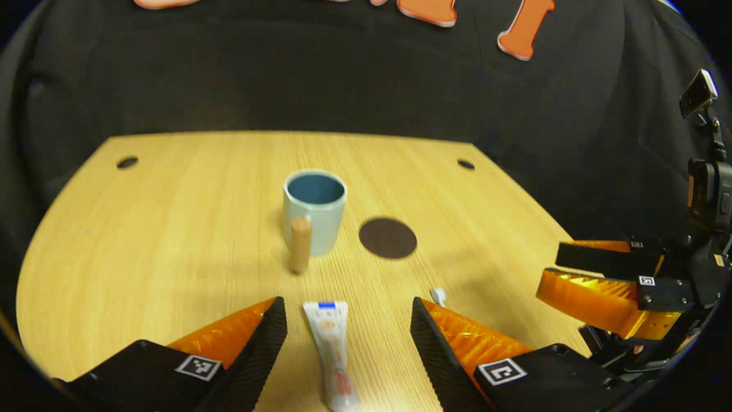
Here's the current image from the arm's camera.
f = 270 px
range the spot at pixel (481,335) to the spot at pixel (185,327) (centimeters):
26
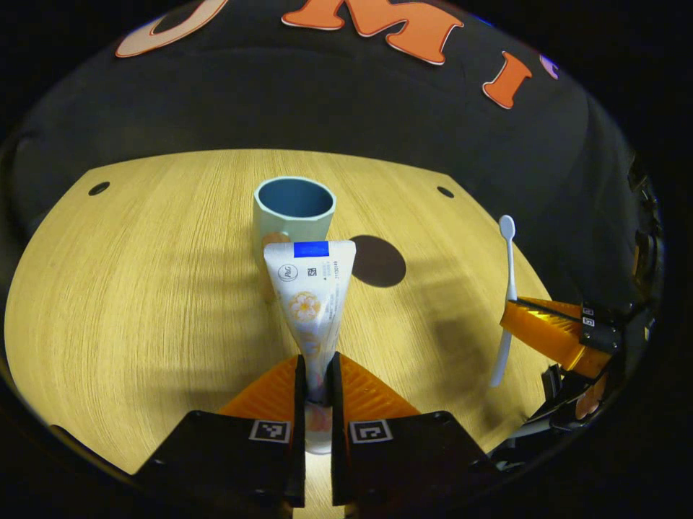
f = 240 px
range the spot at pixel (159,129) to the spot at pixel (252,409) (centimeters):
70
